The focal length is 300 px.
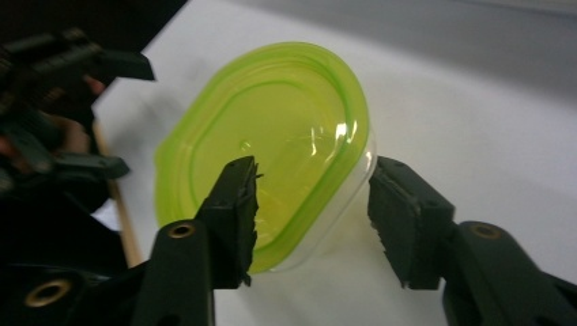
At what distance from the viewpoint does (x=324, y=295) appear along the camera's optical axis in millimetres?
143

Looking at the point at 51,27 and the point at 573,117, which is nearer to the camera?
the point at 573,117

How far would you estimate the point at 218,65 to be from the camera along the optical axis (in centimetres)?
27.6

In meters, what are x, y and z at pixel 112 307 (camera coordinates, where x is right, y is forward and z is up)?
(-0.037, 0.062, -0.031)

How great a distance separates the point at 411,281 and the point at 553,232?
0.08 meters

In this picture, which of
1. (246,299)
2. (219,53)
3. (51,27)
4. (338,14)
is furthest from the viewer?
(51,27)

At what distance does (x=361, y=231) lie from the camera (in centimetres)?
14.7

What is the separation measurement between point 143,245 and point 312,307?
14.5cm

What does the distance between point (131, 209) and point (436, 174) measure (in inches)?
9.21

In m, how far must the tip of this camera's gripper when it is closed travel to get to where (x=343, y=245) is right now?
0.05

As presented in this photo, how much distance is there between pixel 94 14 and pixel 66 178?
0.99 m

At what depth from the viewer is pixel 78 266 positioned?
0.41m

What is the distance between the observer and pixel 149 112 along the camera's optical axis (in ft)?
1.00

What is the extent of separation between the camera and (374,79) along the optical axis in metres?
0.18

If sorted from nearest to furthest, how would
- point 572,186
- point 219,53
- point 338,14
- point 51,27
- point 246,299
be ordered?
point 572,186, point 246,299, point 338,14, point 219,53, point 51,27

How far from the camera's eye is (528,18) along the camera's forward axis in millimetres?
149

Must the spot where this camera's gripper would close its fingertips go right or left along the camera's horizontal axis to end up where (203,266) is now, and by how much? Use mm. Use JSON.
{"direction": "left", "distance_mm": 26}

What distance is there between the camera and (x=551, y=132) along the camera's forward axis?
12.4 centimetres

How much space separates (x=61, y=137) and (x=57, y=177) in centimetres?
5.4

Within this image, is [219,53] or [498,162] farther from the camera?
[219,53]

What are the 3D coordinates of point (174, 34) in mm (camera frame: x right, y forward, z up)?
(-135, 351, 153)

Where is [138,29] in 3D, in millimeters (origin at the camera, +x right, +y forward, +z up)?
(-526, 1030, 469)

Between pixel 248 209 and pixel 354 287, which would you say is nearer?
pixel 248 209

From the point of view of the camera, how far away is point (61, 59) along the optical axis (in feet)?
0.75

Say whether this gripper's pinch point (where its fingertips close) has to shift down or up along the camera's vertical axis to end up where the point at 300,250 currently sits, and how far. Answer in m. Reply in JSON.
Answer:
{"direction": "down", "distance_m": 0.041}

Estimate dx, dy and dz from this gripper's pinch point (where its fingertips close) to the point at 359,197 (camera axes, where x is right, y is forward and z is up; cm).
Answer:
(2.8, 4.1, -1.2)

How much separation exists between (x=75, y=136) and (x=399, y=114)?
261 mm
